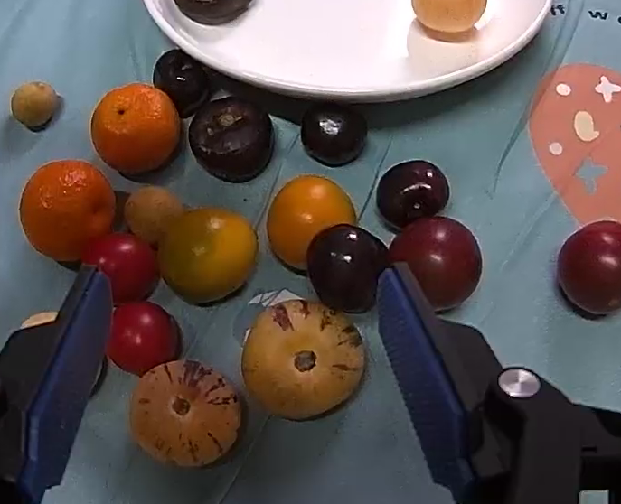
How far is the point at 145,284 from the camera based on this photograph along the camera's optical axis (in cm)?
23.0

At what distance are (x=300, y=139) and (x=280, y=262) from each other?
6.2cm

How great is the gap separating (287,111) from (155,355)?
0.461ft

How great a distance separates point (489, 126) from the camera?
10.60 inches

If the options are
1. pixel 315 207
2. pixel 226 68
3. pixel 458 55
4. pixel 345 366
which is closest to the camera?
pixel 345 366

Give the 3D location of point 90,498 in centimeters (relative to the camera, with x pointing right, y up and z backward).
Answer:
(-8.6, -10.7, -20.4)

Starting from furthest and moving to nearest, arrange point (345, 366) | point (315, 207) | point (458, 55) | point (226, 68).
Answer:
point (458, 55) > point (226, 68) > point (315, 207) > point (345, 366)

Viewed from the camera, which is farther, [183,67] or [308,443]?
[183,67]

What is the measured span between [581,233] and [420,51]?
0.13m

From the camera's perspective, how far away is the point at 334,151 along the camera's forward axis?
257 mm

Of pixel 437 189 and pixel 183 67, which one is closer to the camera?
pixel 437 189

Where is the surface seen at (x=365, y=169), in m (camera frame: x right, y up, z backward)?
(0.027, 0.039, -0.264)

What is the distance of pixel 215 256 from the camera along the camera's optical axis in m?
0.22

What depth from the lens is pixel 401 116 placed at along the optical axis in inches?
10.86

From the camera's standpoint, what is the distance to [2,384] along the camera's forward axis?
75mm

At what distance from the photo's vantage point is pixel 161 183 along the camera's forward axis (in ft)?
0.88

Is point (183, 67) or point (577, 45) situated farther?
point (577, 45)

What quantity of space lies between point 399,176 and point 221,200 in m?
0.09

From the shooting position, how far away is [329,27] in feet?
0.97

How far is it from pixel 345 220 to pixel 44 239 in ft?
0.43

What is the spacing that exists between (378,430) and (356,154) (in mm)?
128

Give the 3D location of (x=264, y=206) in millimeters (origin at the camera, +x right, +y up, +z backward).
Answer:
(-22, 21, -259)

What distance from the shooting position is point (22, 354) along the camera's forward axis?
0.281 ft
